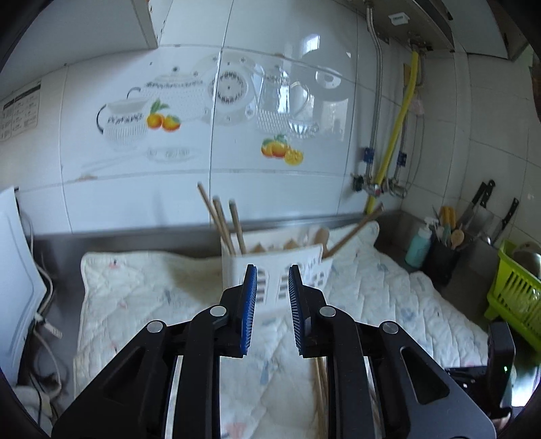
**Compute the norm of the vector from point (287, 83) to point (317, 327). In centimeters, please. Leave out the unit.**
43.2

**Which is the more faraway one, point (402, 194) or point (317, 327)?**
point (402, 194)

**Tell me the distance from the viewpoint to point (344, 158). In centimeters, please. Leave out the unit.**
48.9

**what depth is point (116, 101) at
In centimeters, please. Leave out the unit.**
24.9

